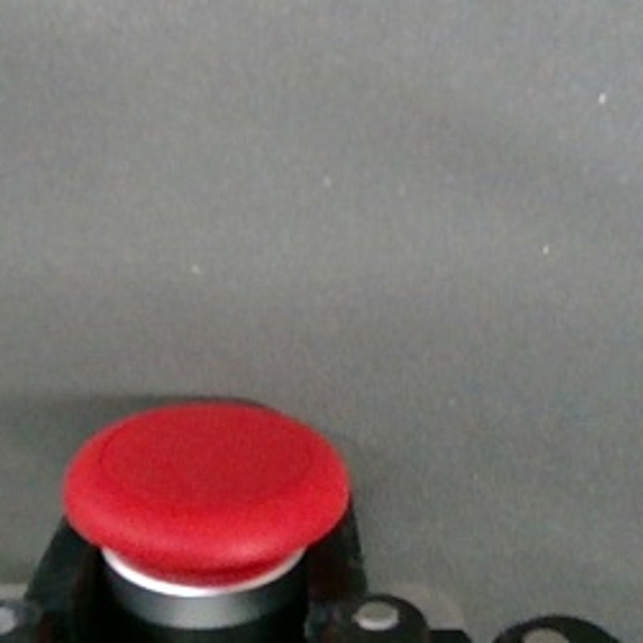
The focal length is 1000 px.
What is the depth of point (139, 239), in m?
0.153
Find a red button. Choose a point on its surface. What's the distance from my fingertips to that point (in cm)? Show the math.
Where the fingertips would meet: pixel (214, 588), depth ≈ 16.4 cm
Red button: pixel (203, 495), depth ≈ 12.9 cm
Ahead = object depth - fingertip depth = 12.9 - 16.4 = -3.5 cm
Right of the fingertips ≈ 0.1 cm
Down from the fingertips ≈ -2.6 cm
Distance = √(ahead² + right² + down²) = √((-3.5)² + 0.1² + (-2.6)²) = 4.4 cm
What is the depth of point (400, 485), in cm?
15.9
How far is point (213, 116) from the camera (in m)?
0.150
